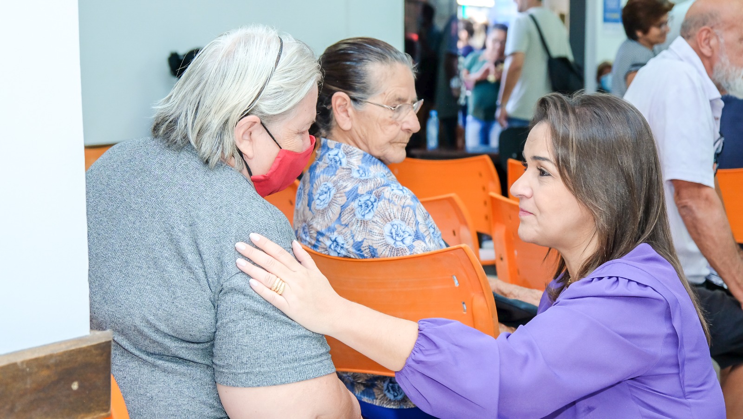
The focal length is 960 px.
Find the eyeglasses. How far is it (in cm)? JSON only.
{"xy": [397, 109], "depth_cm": 193.1}
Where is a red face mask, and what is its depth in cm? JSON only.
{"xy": [282, 169], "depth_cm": 145.4}
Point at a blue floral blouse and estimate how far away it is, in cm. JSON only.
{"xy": [361, 229], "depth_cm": 168.3}
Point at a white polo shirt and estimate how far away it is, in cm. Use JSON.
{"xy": [680, 133], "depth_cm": 201.2}
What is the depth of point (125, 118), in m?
2.462
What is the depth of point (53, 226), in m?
1.113
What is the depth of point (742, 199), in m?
2.307
